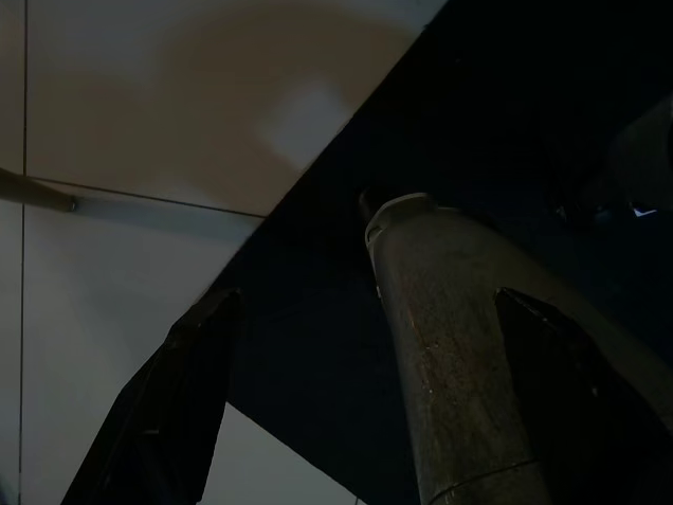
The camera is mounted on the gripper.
Prompt: Tell me how far into the scene point x=181, y=373 sits, measured from the camera. Round it.
Response: Estimated at 3 inches.

Prompt: Tell me how far into the scene point x=449, y=476 sits, measured from the camera. Round it.
Response: Estimated at 4 inches.

Prompt: Tell me how far into the scene point x=175, y=380 sits, measured from the camera. Round it.
Response: Estimated at 3 inches.

Prompt: Tell me how far into the scene point x=624, y=273 sits, measured from the camera. Round it.
Response: Estimated at 16 inches.

